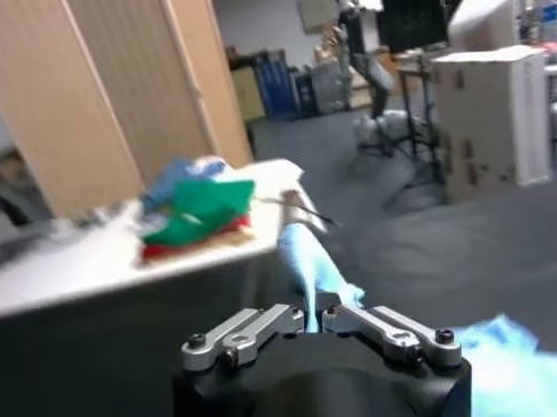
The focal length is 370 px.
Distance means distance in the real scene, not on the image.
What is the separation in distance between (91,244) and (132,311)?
1.435 ft

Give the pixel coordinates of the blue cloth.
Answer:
[311,272]

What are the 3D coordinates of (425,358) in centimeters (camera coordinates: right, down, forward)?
(5.9, 6.0, 14.6)

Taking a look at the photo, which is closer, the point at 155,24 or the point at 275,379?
the point at 275,379

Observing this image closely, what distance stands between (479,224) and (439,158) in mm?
1631

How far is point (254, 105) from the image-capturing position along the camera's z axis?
7194 millimetres

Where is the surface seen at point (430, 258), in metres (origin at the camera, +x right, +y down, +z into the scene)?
(0.200, 0.066, 0.481)

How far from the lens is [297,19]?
253.05 inches

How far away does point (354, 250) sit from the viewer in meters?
0.554

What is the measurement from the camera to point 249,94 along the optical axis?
7.119m

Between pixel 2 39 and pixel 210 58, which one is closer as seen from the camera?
pixel 2 39

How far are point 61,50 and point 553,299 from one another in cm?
220.7

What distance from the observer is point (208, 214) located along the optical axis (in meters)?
0.735

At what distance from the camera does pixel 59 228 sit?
1.174m

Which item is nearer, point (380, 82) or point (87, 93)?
point (87, 93)

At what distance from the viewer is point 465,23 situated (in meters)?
2.405

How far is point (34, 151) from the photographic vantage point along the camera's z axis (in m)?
1.905

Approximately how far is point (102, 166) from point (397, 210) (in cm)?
176.6
